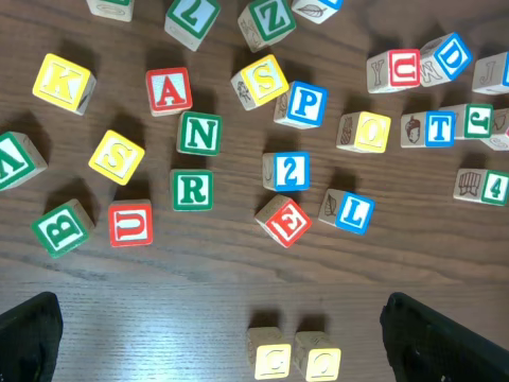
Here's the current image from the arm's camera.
If a conveyor moved the cube located at [118, 154] sideways until it reached the gripper, would it carry the cube located at [118, 154] left or right in the camera image? right
If you convert top-origin pixel y to y-up coordinates using y' = height - y, which has the smaller y', the cube located at [118, 154] or the wooden block located at [62, 228]? the wooden block
If an object at the centre and the wooden block located at [62, 228] were listed from left to right, would the wooden block located at [62, 228] be listed after or before the centre object? before
To set a cup down right next to the wooden block located at [62, 228], which side of the image should it go on, right or left? left
